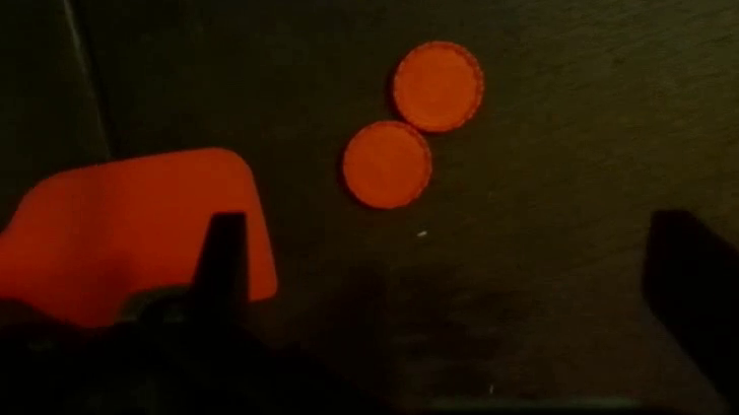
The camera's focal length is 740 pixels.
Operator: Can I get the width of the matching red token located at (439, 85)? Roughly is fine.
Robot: 3 centimetres
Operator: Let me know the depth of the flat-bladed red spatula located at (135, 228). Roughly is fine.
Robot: 27 centimetres
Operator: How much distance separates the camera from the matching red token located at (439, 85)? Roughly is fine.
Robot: 26 centimetres
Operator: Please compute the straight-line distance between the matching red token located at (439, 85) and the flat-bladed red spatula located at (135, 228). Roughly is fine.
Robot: 12 centimetres
